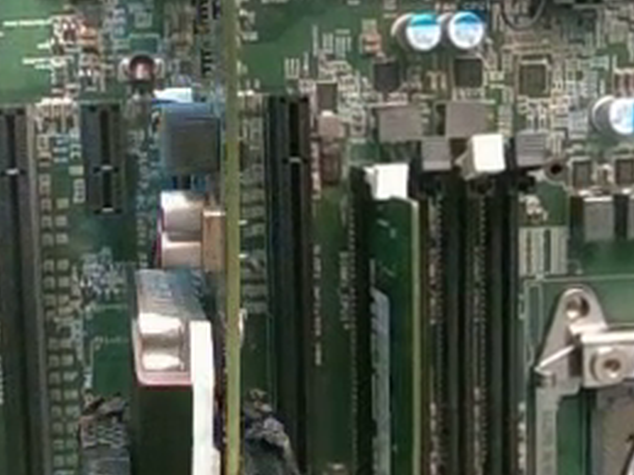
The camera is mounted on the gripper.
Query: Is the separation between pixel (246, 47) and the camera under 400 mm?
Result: yes
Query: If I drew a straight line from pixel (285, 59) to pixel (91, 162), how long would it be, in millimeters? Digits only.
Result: 50
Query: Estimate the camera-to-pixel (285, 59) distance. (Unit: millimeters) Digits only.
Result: 218
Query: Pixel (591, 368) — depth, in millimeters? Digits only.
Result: 240
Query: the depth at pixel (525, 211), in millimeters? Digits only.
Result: 236
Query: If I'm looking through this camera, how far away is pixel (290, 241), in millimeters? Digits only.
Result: 221
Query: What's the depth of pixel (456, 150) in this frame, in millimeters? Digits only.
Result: 221
